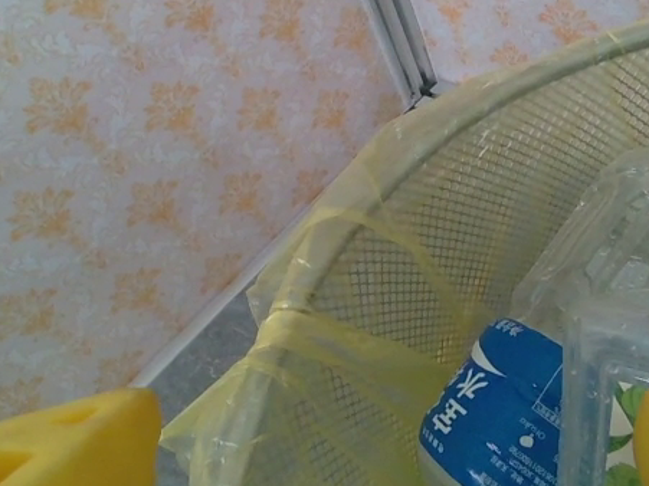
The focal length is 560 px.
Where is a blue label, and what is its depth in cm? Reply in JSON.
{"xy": [492, 429], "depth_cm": 15.2}
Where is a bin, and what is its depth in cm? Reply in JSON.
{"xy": [412, 252], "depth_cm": 17.8}
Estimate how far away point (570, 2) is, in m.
0.48
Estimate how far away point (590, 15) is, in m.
0.48
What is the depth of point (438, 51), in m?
0.66
